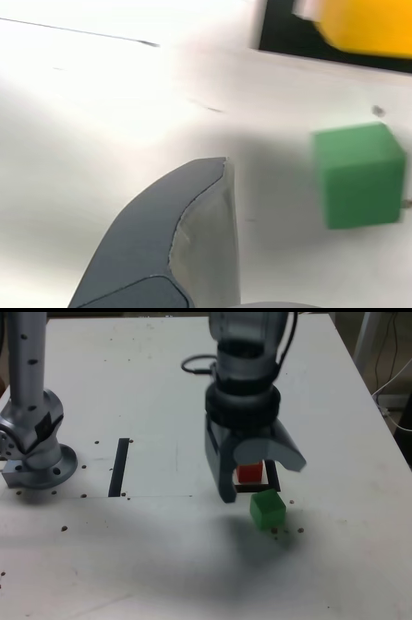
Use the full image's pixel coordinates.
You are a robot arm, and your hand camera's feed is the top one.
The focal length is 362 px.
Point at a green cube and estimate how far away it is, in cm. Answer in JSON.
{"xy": [359, 176], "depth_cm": 17.7}
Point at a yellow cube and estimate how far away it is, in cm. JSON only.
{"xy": [405, 10], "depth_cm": 9.3}
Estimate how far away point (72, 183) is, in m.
0.232
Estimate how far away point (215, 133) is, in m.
0.206
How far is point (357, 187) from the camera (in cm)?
18.0
